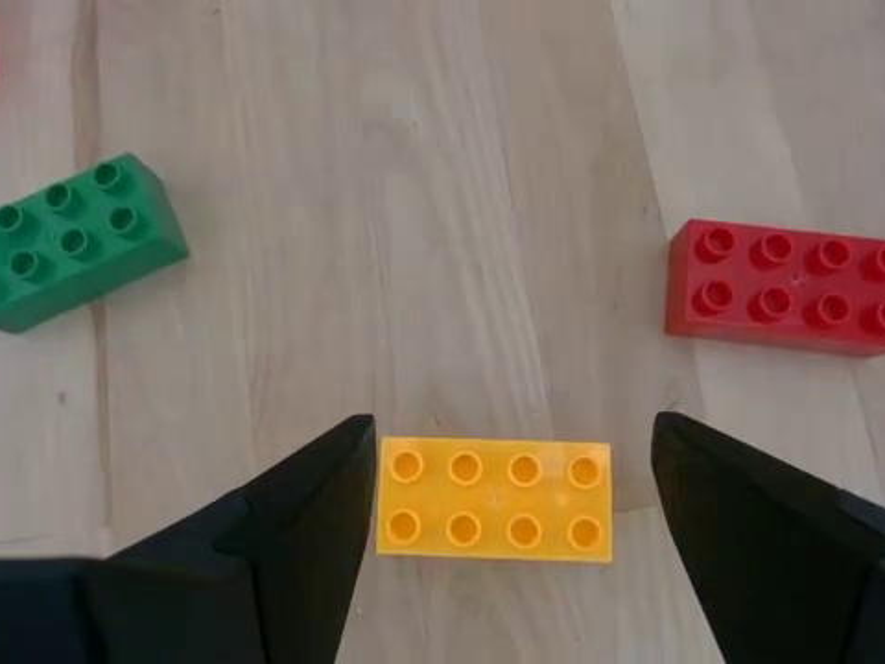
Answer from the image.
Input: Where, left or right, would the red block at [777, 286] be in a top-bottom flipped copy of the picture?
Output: right
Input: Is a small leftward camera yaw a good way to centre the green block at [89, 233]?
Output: yes
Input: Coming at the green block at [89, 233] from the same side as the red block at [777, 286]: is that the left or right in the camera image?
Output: right
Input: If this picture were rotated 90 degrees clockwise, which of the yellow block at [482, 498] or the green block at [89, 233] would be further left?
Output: the yellow block
